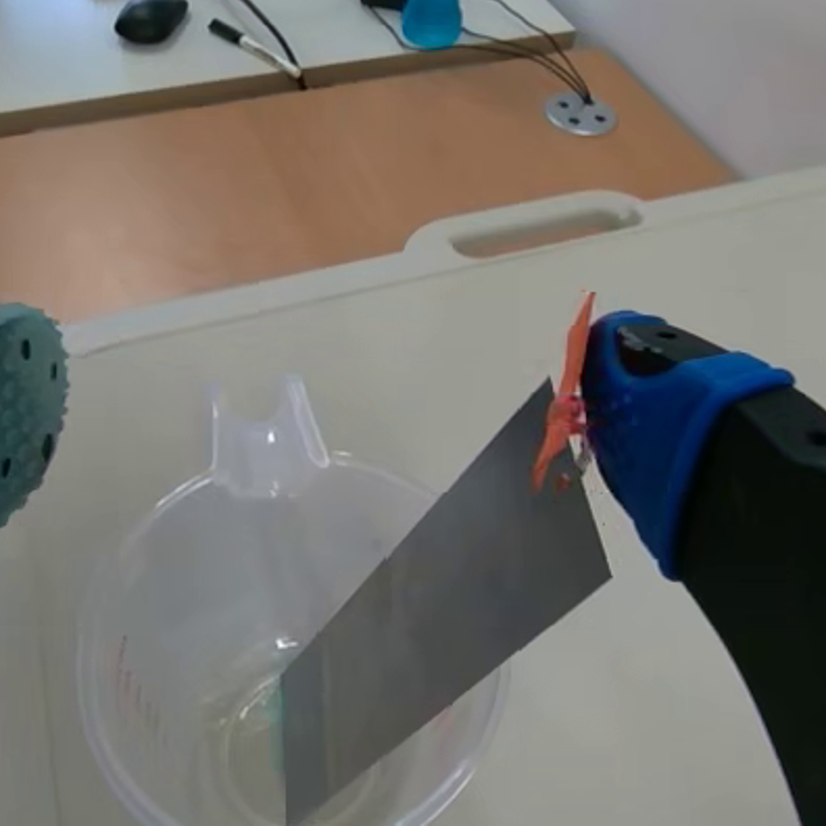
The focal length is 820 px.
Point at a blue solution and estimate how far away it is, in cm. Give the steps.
Location: (430, 23)
Edges: (405, 4), (459, 4)
Apparent span = 459 - 405 = 54 px
True span ~ 5.9 cm
Distance = focal length * true span / apparent span = 820 * 5.9 / 54 = 89.6 cm
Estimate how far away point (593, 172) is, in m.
0.794
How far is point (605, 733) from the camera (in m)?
0.251
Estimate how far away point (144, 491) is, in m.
0.294
